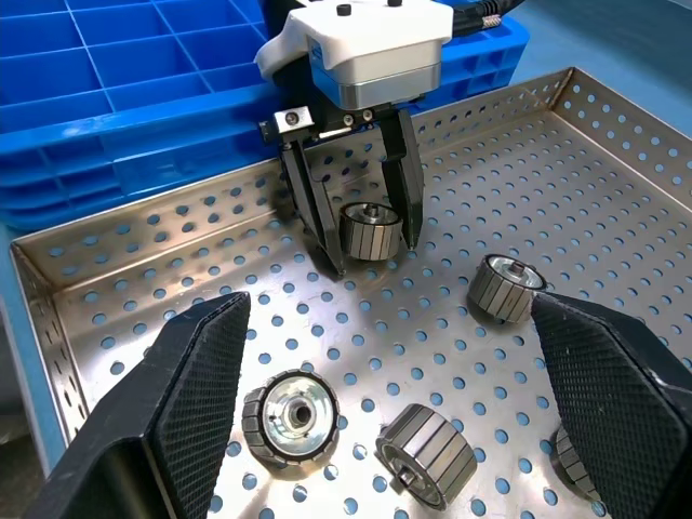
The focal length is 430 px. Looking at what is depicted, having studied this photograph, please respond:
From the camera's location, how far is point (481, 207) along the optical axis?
0.288 m

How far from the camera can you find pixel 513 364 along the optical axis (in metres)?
0.221

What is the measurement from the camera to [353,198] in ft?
0.908

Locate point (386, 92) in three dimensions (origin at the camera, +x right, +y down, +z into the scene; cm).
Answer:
(1.6, -5.8, 14.7)

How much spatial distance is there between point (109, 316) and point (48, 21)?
232mm

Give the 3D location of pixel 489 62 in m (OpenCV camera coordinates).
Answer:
(0.114, -0.150, 0.322)

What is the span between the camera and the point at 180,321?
78mm

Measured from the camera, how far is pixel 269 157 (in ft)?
0.883

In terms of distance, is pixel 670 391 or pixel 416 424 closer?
pixel 670 391

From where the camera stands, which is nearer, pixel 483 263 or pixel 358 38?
pixel 358 38

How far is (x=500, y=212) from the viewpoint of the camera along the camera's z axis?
0.941 ft

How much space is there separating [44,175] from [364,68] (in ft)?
0.531

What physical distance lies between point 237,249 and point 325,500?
0.442ft

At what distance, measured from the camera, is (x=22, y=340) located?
0.200m

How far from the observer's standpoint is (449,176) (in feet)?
0.994

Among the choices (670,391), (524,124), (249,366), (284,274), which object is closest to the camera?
(670,391)

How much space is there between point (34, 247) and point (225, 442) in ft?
0.514

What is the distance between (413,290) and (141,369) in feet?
0.617

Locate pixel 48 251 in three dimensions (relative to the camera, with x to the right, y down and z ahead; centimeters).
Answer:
(-13.1, -0.4, 19.0)

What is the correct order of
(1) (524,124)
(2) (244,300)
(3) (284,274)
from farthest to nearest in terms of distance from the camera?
(1) (524,124) → (3) (284,274) → (2) (244,300)

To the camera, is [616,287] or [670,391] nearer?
[670,391]

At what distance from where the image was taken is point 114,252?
213 millimetres

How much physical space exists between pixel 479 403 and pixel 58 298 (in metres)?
0.213
